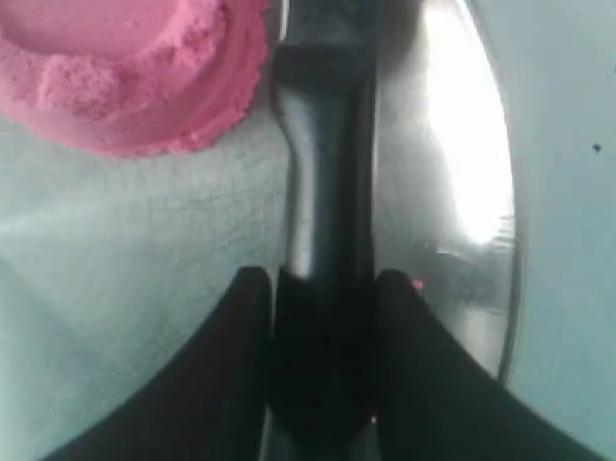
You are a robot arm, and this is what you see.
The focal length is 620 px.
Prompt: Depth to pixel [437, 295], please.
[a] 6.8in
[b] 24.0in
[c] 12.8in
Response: [a] 6.8in

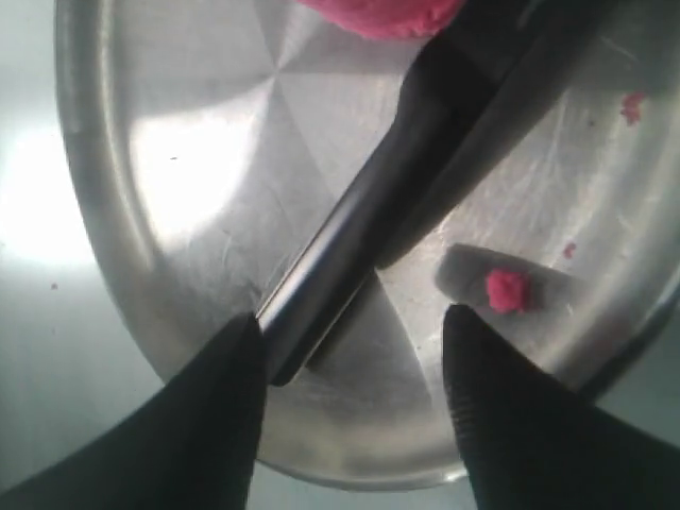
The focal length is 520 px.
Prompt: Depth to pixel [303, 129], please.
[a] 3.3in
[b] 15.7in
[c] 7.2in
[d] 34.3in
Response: [c] 7.2in

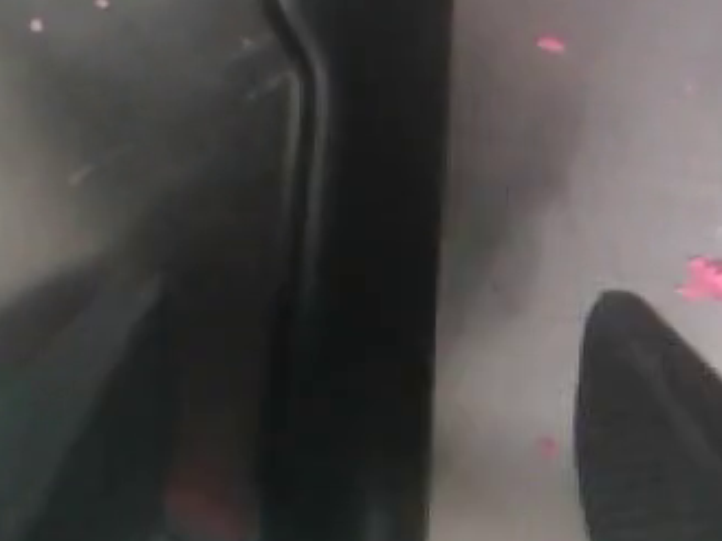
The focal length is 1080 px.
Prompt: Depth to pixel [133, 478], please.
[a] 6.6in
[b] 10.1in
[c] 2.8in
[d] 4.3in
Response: [d] 4.3in

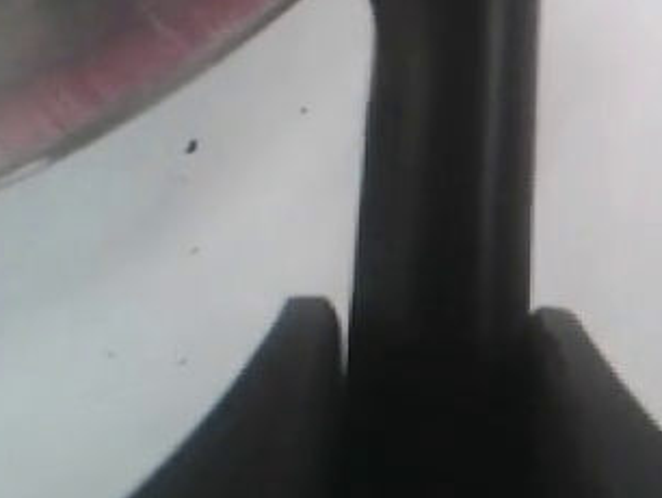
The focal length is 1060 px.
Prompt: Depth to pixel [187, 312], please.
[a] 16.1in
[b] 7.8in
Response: [b] 7.8in

